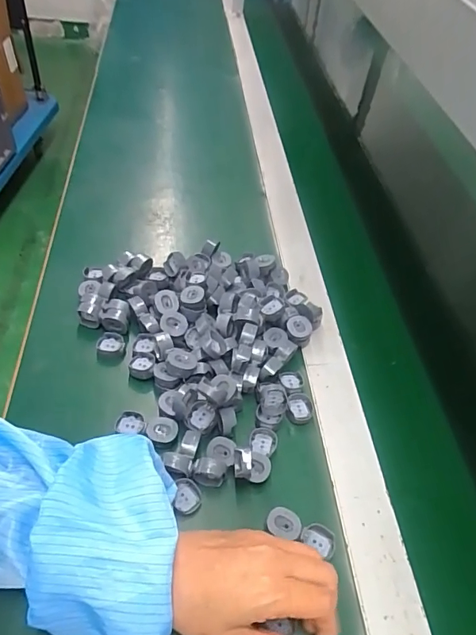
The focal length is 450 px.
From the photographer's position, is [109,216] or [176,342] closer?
[176,342]

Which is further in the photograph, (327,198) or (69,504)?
(327,198)

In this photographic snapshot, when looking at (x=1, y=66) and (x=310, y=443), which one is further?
(x=1, y=66)

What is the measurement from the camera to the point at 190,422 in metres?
0.402

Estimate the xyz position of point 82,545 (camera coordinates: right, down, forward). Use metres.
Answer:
(-0.097, 0.143, 0.266)

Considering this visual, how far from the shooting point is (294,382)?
0.452m

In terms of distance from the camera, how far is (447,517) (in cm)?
59.4

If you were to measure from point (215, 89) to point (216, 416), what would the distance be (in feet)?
2.771

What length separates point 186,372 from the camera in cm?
42.7

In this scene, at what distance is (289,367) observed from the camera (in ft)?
1.602

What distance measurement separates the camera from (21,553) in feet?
0.926

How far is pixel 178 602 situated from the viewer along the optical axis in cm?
27.3

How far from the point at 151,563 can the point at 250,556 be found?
6.6 centimetres

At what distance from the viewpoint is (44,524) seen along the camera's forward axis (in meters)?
0.269

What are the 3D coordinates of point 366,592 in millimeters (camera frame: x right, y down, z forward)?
(100, 214, 333)

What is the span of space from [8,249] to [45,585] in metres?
1.579

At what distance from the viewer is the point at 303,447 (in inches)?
16.39

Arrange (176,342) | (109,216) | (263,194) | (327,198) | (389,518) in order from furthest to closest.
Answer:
(327,198) → (263,194) → (109,216) → (176,342) → (389,518)

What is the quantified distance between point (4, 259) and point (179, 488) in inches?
58.87

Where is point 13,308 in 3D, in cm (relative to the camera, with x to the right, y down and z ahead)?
(-73.5, -2.7, 145.9)

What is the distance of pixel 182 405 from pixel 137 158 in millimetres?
489

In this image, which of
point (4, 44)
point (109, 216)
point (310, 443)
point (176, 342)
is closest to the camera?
point (310, 443)

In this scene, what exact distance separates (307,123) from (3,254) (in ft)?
3.833
